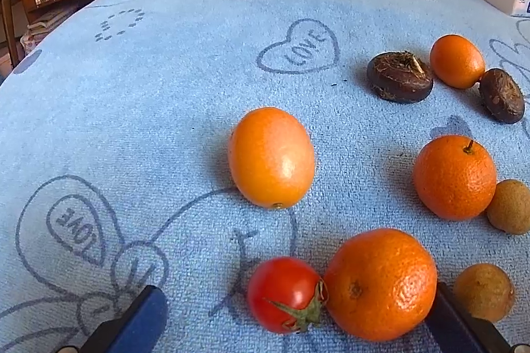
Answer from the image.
[INFO] object width the small red tomato seen at (284, 294): 26 mm
[INFO] depth of the small red tomato seen at (284, 294): 96 mm
